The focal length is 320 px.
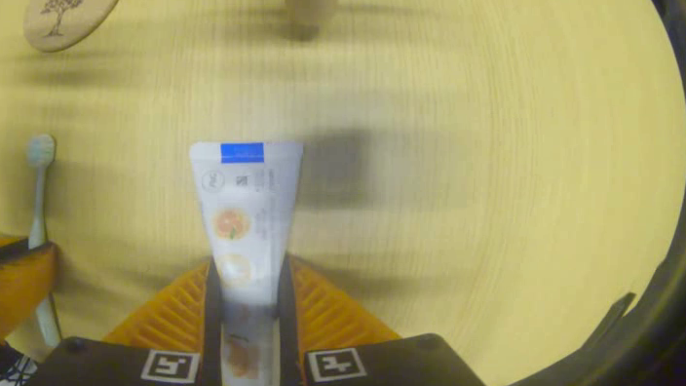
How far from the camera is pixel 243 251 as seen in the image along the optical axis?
0.388ft

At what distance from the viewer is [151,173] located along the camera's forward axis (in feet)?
0.39

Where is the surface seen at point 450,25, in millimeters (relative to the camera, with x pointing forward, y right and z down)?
(126, 59, -85)

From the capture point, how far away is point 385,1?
0.12m

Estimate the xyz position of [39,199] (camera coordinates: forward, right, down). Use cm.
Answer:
(10.9, -15.8, 1.3)

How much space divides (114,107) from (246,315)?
125mm

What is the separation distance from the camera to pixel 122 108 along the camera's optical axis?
0.370 feet

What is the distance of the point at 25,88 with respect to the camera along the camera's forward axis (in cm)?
10.0

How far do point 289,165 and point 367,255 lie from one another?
0.183ft

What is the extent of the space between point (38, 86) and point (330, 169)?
0.561 ft

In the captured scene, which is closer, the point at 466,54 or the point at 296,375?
the point at 296,375

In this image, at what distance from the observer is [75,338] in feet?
0.18

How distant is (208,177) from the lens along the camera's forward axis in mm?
114

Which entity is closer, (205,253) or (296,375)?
(296,375)

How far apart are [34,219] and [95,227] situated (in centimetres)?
4.6

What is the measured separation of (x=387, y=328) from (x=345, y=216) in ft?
0.18

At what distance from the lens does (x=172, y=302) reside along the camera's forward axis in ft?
0.32

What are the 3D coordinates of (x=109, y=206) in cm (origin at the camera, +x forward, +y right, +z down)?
(11.8, -10.8, 1.1)

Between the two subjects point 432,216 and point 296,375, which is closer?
point 296,375

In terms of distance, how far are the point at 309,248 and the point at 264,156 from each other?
0.157ft

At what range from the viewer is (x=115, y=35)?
10.6 cm
